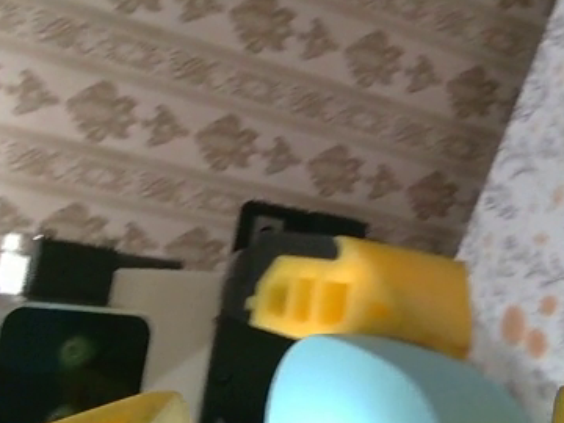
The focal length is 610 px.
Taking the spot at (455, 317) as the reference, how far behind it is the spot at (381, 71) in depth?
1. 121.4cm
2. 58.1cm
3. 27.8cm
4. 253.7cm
2. 58.1cm

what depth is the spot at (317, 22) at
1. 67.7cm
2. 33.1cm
1. 67.7cm

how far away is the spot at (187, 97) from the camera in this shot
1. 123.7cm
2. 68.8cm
2. 68.8cm

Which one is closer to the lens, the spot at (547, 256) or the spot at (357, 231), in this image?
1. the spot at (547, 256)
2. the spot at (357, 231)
2. the spot at (357, 231)

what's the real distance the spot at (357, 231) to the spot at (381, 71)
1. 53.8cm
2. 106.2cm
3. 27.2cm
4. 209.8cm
1. 53.8cm

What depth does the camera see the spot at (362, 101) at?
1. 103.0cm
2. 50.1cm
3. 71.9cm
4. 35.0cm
3. 71.9cm

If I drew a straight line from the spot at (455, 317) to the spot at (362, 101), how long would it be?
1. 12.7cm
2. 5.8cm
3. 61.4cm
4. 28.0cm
3. 61.4cm

